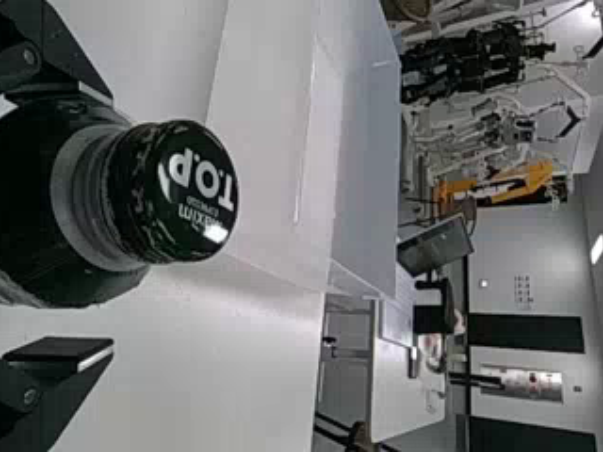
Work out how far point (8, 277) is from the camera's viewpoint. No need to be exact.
about 10 centimetres
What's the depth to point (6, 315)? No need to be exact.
about 18 centimetres
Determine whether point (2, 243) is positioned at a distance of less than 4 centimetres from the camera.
no
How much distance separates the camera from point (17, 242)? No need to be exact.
about 9 centimetres
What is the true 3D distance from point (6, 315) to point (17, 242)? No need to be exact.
about 12 centimetres
